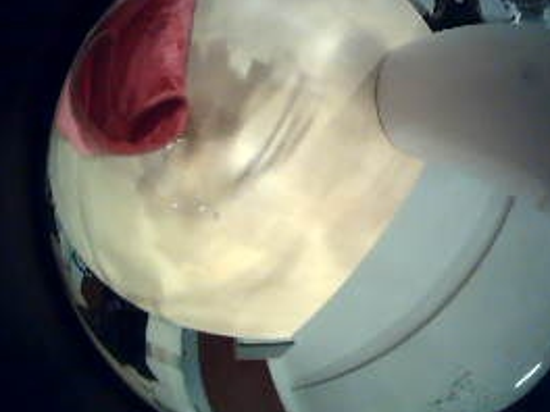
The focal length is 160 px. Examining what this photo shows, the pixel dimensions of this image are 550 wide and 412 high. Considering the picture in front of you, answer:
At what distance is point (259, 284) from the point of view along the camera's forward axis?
0.823 ft

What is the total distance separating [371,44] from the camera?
0.316 ft

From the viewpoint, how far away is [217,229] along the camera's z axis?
0.20 metres

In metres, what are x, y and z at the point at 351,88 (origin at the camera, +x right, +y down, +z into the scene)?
(0.075, -0.129, 0.126)

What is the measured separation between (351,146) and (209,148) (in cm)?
15.5

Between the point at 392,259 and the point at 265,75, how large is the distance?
0.76 meters

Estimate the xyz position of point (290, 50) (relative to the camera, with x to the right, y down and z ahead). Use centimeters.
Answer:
(0.2, -14.7, 10.8)

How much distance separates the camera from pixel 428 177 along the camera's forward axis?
1.462 feet

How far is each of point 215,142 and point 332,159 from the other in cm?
12.6

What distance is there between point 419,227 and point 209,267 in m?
0.71

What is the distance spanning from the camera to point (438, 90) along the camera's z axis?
52 mm

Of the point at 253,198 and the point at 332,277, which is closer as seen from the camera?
the point at 253,198

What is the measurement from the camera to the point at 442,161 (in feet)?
0.29

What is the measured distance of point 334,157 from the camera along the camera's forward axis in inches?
6.46

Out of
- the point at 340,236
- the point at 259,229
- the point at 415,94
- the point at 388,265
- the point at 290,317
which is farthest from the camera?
the point at 388,265

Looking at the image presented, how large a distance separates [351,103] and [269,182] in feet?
0.42

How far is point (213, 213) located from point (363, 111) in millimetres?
211

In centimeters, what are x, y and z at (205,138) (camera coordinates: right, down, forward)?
(-7.2, -6.2, 14.5)

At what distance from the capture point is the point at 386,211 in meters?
0.21

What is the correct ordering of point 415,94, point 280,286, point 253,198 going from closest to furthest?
point 415,94 < point 253,198 < point 280,286

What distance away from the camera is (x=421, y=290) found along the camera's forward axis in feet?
1.28

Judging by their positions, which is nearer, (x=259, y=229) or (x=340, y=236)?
(x=259, y=229)

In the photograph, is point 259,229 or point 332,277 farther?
point 332,277
